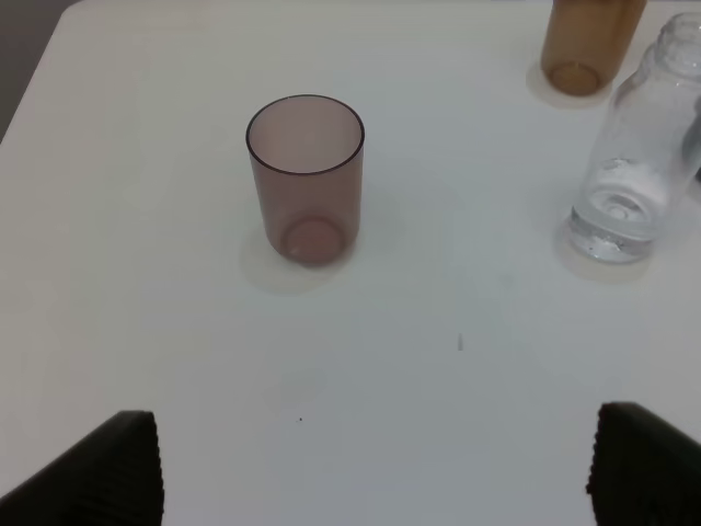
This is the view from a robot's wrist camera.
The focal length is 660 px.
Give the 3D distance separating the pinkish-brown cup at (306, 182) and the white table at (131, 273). about 15.2 cm
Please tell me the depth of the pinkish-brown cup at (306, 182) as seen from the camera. about 39.3 cm
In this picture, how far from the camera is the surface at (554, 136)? about 54.7 cm
